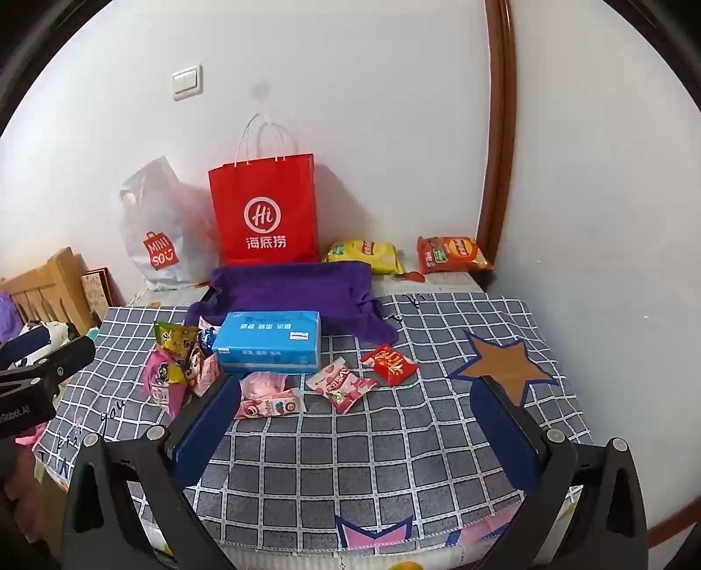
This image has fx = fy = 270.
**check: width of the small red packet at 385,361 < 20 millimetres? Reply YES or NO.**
NO

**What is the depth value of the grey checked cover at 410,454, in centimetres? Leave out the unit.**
27.1

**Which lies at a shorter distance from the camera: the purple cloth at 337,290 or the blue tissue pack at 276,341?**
blue tissue pack

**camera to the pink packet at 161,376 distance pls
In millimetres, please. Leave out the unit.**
281

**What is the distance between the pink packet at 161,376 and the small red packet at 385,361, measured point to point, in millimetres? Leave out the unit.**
314

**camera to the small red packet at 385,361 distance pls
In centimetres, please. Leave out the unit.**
37.3

